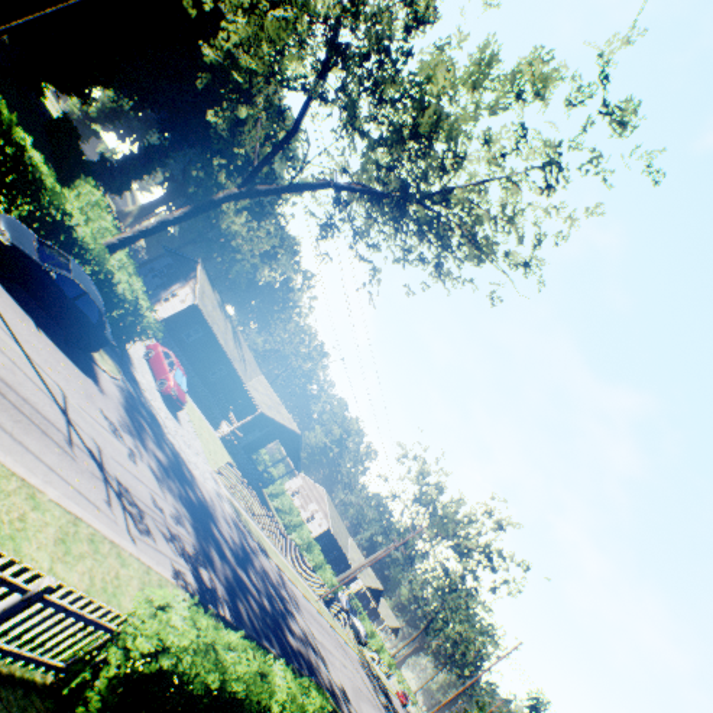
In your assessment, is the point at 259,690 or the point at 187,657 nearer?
the point at 187,657

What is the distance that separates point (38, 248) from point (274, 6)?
163ft

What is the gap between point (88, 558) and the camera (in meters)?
8.42

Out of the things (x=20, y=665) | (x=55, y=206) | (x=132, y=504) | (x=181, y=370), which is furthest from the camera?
(x=181, y=370)

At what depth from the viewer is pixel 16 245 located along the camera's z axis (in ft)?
42.0

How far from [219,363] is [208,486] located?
20628 mm

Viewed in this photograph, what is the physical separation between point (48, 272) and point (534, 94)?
1724cm

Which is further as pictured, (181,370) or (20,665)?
(181,370)

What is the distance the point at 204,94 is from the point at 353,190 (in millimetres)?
38382

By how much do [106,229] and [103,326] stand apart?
16006 millimetres

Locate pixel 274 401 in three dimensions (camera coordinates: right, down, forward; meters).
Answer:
(-8.65, 4.81, 47.32)

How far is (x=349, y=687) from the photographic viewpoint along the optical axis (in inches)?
1181

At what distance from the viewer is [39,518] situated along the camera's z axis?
25.2 feet

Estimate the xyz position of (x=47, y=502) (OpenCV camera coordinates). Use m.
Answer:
(-5.75, 2.73, 8.20)

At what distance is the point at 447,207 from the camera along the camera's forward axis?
22.8m

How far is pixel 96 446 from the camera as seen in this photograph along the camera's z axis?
12.3m

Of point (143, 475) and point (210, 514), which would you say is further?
point (210, 514)

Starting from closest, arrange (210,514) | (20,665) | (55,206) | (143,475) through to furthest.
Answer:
1. (20,665)
2. (143,475)
3. (55,206)
4. (210,514)

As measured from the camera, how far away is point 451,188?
2112 cm

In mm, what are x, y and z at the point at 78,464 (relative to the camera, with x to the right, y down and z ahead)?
(-6640, 2616, 10646)

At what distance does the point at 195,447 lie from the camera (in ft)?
88.5

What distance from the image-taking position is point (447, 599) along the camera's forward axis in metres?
74.8

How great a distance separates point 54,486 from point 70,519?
0.88 metres
